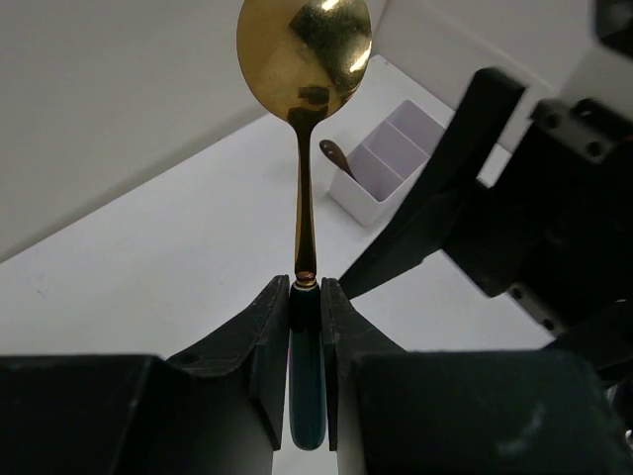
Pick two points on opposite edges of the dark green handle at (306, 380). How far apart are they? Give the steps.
Actual span ≈ 5.7 cm
Edge pixels: (305, 290), (308, 449)
Span in pixels = sqrt((308 - 305)^2 + (449 - 290)^2) = 159 px
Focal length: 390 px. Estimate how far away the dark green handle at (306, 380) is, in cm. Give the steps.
Distance = focal length * actual span / span in pixels = 390 * 5.7 / 159 = 14.0 cm
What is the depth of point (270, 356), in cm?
8.7
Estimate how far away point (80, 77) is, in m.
0.397
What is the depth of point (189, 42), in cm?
47.5
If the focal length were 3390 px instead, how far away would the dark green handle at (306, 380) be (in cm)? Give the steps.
Distance = focal length * actual span / span in pixels = 3390 * 5.7 / 159 = 121.5 cm
